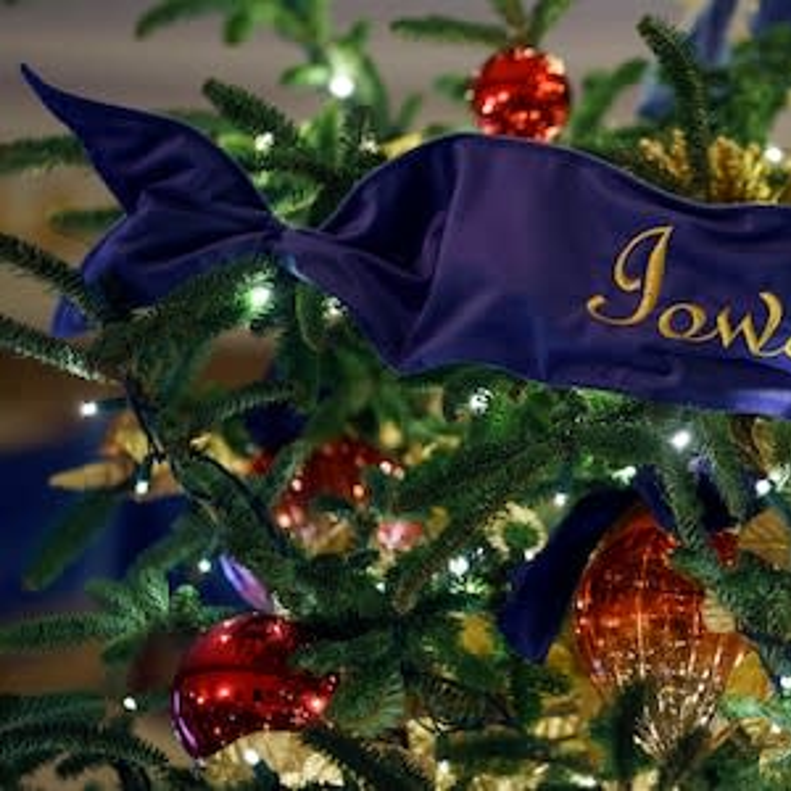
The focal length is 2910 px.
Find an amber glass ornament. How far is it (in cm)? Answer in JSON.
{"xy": [652, 631], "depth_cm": 142.9}
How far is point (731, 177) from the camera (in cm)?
149.6
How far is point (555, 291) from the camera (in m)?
1.321
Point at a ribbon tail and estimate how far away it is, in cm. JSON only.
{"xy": [156, 201], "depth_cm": 134.3}
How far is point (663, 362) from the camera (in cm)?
132.3
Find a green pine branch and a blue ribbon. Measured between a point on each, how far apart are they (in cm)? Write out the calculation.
Green pine branch: at (684, 93), depth ≈ 144.0 cm
Blue ribbon: at (565, 270), depth ≈ 132.3 cm
Gap in the image plane ≈ 10.8 cm
Depth gap = 144.0 - 132.3 = 11.7 cm
Total distance = √(gap in the image plane² + depth gap²) = √(10.8² + 11.7²) = 15.9 cm
